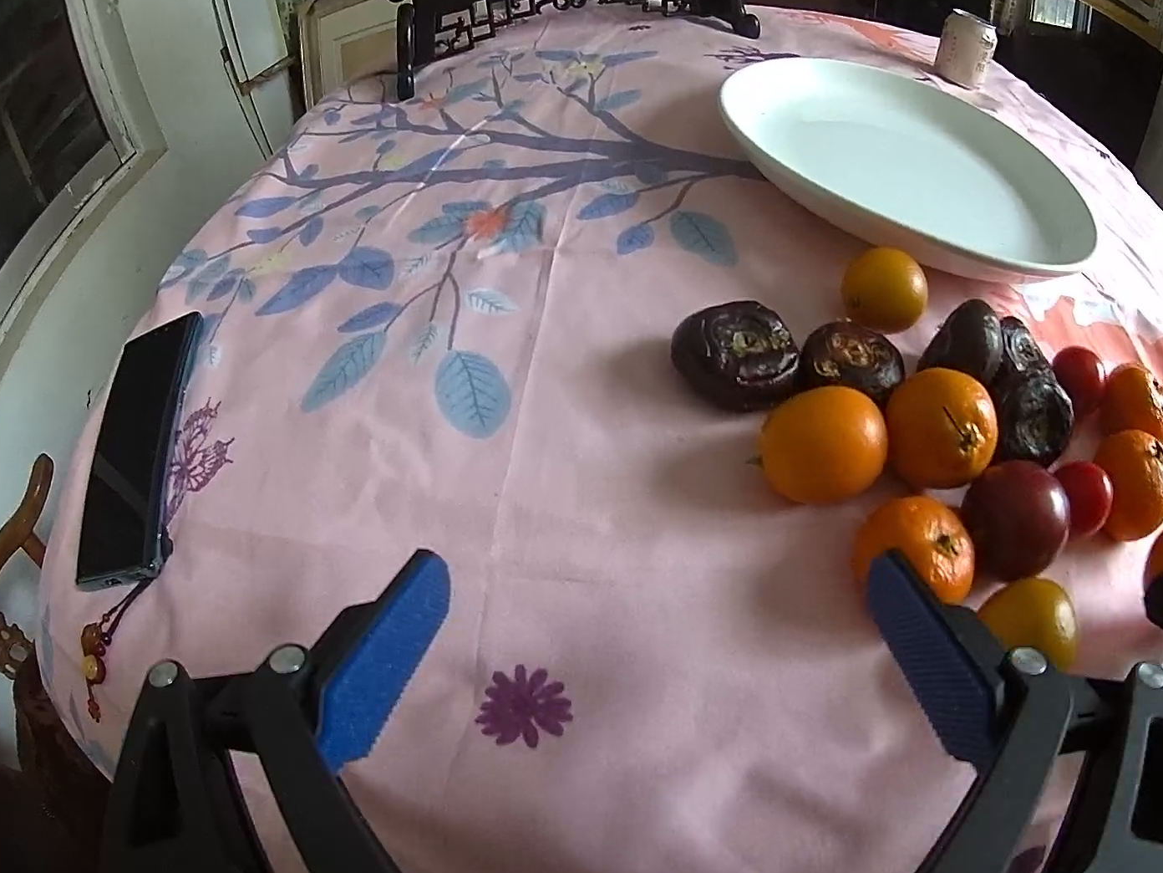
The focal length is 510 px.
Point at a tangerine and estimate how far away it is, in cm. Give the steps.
Position in the image: (825, 442)
Opposite edges: (812, 389), (834, 501)
Apparent span = sqrt((834 - 812)^2 + (501 - 389)^2) = 114 px
True span ≈ 3.4 cm
Distance from the camera = focal length * true span / apparent span = 510 * 3.4 / 114 = 15.2 cm
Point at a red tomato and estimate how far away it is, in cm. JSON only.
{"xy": [1089, 492], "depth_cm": 13.1}
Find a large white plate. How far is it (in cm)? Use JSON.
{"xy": [886, 155], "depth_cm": 28.4}
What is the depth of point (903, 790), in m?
0.10
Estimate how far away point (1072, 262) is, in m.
0.20
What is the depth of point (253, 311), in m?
0.22
